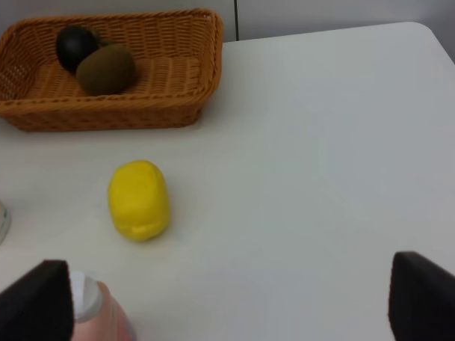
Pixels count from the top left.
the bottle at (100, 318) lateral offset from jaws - Left by 0.08 metres
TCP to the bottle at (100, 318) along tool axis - 0.14 metres
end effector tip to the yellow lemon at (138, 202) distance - 0.30 metres
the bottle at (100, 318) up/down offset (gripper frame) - Down by 0.14 metres
